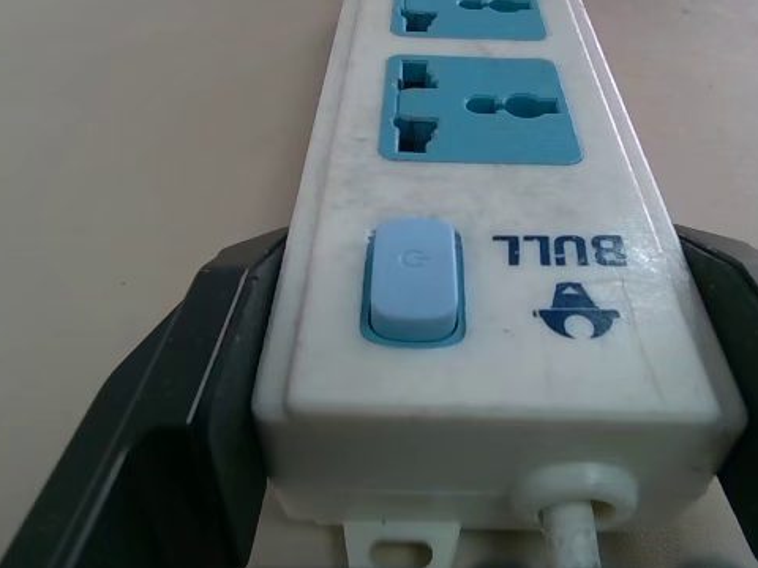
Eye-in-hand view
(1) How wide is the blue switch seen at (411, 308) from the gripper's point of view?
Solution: 12 mm.
